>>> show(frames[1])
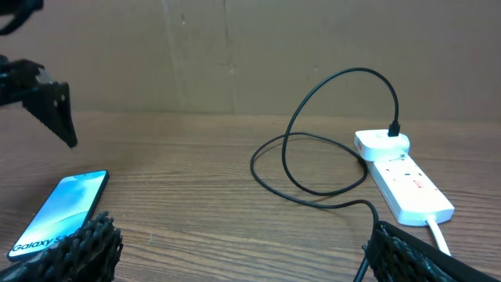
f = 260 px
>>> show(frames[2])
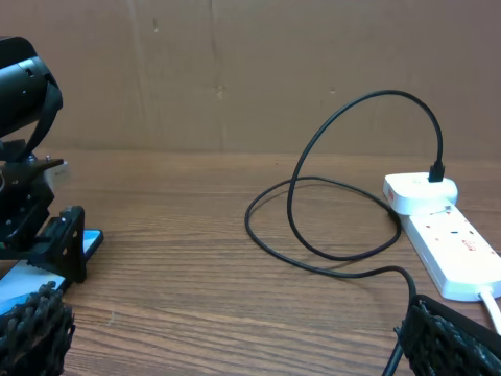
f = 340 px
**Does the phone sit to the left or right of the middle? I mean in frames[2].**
left

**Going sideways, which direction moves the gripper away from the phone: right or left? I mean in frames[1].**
right

